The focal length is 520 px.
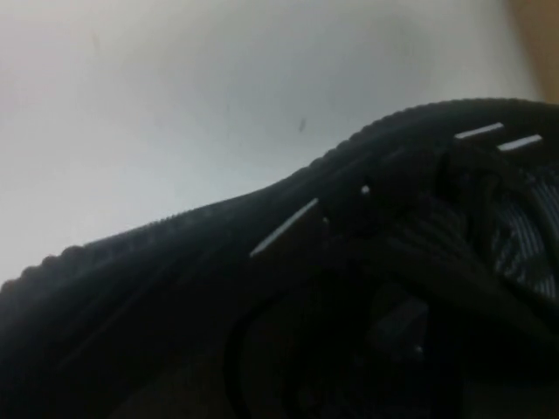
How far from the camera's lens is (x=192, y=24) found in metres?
0.332

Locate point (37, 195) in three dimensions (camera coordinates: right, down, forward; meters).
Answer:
(-0.147, -0.012, 0.333)

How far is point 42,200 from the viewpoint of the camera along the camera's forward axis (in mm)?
333

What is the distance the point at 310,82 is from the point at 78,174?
0.157 meters

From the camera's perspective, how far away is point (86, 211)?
13.08 inches

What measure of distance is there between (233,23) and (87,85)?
10.0 centimetres

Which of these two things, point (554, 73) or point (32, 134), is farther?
point (32, 134)

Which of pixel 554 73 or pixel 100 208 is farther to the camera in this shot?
pixel 100 208

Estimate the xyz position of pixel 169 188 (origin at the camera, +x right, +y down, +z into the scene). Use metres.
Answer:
(-0.065, -0.017, 0.332)

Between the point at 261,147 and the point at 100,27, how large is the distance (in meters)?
0.125

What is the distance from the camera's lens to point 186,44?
0.332 metres

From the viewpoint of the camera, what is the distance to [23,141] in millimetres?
333

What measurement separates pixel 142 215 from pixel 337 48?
0.162 m

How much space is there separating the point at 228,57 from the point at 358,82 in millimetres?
84

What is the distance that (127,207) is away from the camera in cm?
33.2

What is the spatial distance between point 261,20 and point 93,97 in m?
0.116

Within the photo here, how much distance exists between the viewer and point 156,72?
33.1 centimetres

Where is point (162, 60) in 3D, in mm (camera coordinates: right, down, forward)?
(-69, -97, 331)

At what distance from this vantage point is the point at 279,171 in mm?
332

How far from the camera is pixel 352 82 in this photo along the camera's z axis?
33.2 centimetres

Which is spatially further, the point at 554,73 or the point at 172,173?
the point at 172,173
